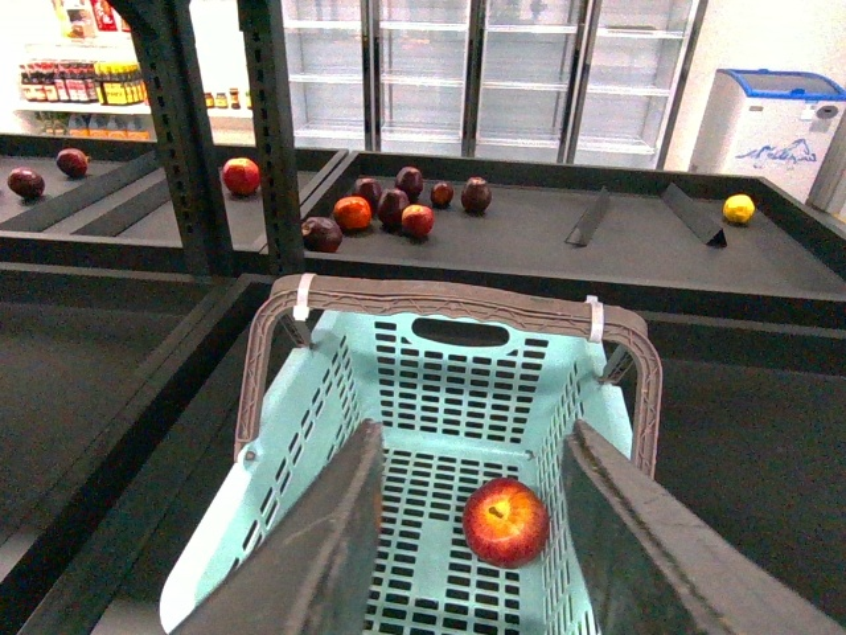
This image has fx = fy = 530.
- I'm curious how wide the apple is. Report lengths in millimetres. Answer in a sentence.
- I'd say 81 mm.
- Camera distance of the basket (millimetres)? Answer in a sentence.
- It's about 587 mm away.
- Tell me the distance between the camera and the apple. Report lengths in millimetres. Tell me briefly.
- About 487 mm from the camera.
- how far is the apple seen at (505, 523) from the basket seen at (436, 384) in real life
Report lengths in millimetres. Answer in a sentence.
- That's roughly 166 mm.
